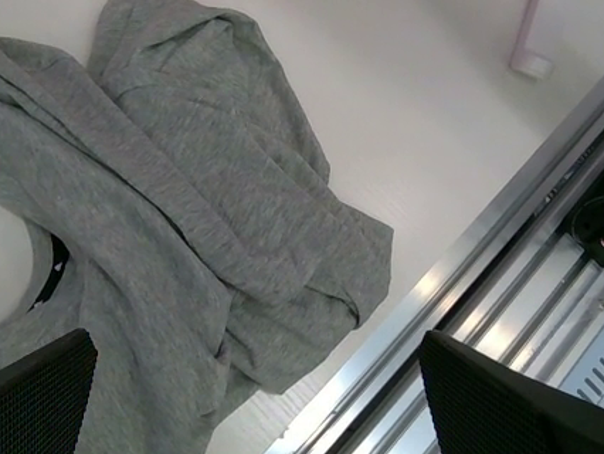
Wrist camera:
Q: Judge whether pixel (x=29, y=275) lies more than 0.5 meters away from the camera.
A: no
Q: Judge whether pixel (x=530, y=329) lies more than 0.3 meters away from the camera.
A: yes
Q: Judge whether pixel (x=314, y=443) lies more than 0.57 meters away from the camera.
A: no
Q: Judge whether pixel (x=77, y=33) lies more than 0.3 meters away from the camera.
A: yes
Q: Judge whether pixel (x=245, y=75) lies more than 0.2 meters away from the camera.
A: yes
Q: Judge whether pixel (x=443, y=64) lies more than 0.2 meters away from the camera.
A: yes
